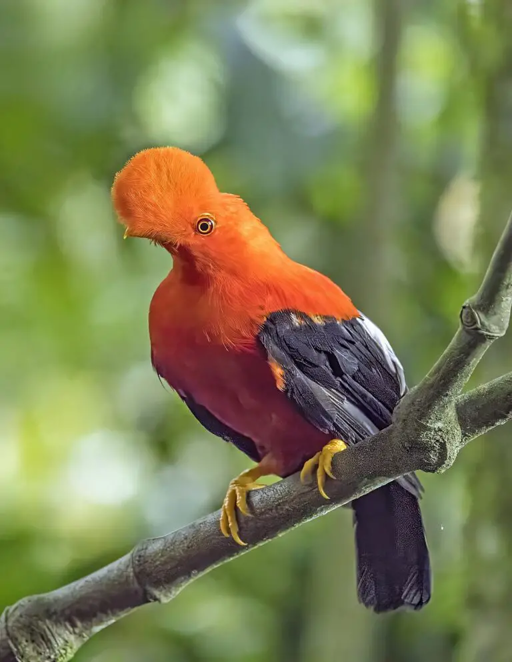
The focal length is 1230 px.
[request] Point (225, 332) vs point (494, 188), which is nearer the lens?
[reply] point (225, 332)
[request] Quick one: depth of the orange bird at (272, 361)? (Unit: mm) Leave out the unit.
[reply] 701
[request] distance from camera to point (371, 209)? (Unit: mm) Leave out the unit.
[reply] 975
